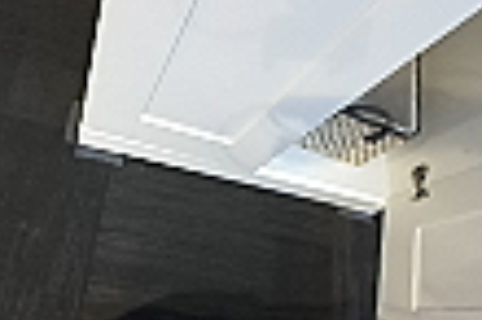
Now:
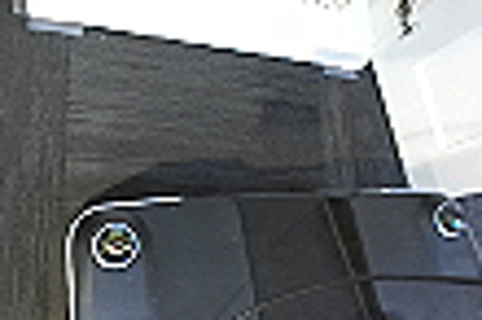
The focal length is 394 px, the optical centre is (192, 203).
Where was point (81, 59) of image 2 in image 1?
[117, 186]
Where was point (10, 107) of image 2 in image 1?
[47, 228]
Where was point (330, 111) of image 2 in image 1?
[342, 252]
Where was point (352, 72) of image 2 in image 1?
[366, 216]
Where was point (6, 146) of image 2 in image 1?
[36, 266]
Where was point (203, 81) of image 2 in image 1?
[226, 214]
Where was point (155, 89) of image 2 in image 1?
[180, 220]
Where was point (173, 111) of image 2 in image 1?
[194, 243]
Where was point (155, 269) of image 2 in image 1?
out of view
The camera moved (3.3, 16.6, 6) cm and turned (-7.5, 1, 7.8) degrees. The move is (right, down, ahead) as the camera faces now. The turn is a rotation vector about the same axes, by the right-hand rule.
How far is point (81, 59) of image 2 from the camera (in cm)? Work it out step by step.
Same point in image 1: (117, 186)
Lens distortion: small
With the camera's turn undone = (117, 186) rotated by (7.5, -1, -7.8) degrees = (104, 145)
Shift in y = 145 - 59 = 86 px
Pixels from centre = 145 - 203 = -58 px
Depth = (focal length * move down - pixels from centre * move ahead) / shift = (394 * 16.6 - (-58) * 6) / 86 = (6540.4 - (-348)) / 86 = 6888.4 / 86 = 80.1 cm
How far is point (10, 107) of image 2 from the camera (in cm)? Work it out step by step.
Same point in image 1: (47, 228)
Lens distortion: small
With the camera's turn undone = (47, 228) rotated by (7.5, -1, -7.8) degrees = (41, 197)
Shift in y = 197 - 107 = 90 px
Pixels from centre = 197 - 203 = -6 px
Depth = (focal length * move down - pixels from centre * move ahead) / shift = (394 * 16.6 - (-6) * 6) / 90 = (6540.4 - (-36)) / 90 = 6576.4 / 90 = 73.1 cm
